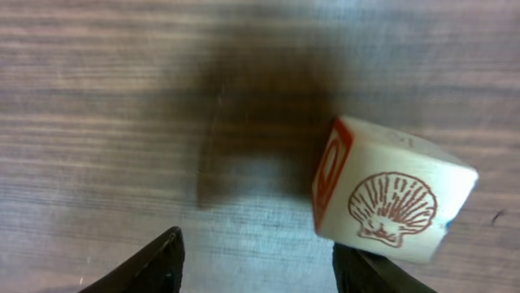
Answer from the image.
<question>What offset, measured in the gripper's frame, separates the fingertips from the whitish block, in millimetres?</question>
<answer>33 mm to the right, 36 mm up and 18 mm back from the fingertips.</answer>
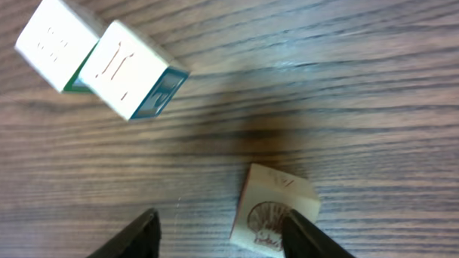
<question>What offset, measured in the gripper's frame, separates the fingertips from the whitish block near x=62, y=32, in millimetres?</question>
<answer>68 mm to the left, 67 mm up and 41 mm forward from the fingertips.</answer>
